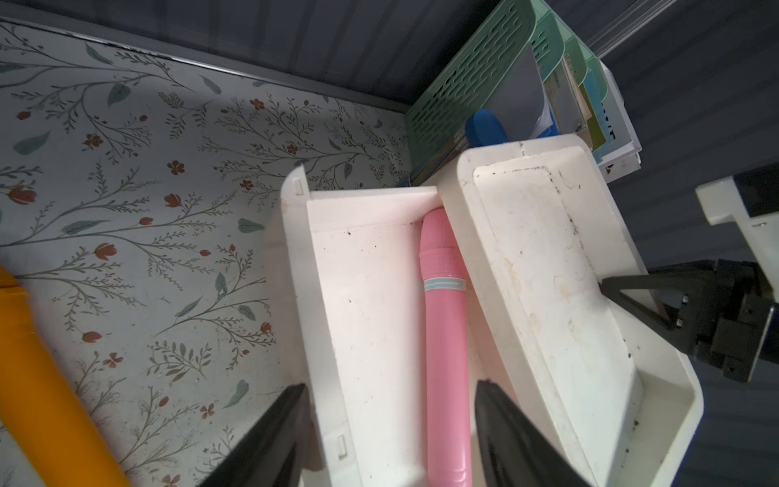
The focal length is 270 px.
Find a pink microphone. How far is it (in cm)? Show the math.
Location: (442, 264)
Edges: (426, 348), (466, 346)
Size in pixels = sqrt((466 - 426)^2 + (348 - 346)^2) = 40 px
Physical size: about 3.1 cm
Distance = focal length * physical size / size in pixels = 270 * 3.1 / 40 = 20.9 cm
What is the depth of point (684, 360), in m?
0.256
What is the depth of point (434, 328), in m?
0.220
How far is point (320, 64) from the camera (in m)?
0.478
